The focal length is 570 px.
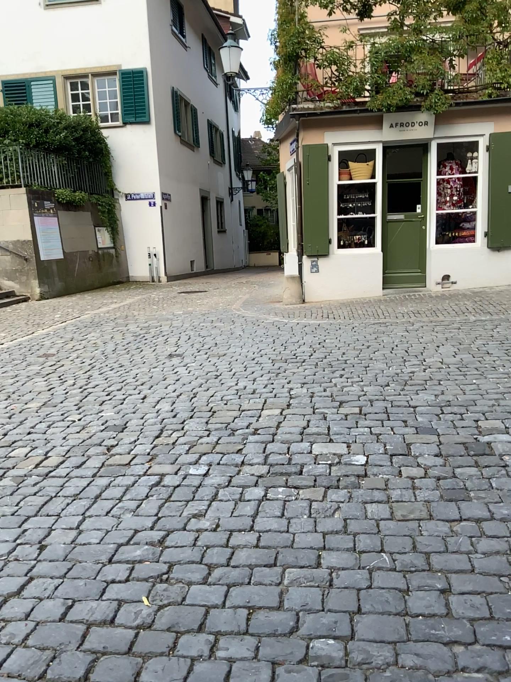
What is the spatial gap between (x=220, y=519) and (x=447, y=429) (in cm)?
161

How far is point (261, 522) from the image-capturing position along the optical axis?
8.32 ft

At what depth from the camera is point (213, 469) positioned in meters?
3.14

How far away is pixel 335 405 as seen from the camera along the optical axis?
4039 millimetres

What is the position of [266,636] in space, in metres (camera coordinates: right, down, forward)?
(0.03, 0.96, 1.83)

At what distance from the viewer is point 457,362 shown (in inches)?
193

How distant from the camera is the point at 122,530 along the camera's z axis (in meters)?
2.55

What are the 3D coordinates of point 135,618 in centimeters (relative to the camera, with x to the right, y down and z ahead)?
(-42, 97, 196)

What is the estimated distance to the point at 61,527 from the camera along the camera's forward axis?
8.57ft

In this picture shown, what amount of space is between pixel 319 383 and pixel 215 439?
1292mm

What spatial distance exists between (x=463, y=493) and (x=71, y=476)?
81.4 inches

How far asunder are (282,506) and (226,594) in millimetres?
668

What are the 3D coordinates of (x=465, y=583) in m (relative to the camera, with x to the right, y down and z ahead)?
(0.75, 0.88, 2.03)

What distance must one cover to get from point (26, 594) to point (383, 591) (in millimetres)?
1333

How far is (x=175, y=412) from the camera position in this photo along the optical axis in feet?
13.5

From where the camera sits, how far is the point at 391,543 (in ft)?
7.54

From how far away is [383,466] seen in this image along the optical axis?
3018mm

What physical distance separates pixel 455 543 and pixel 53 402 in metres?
3.43
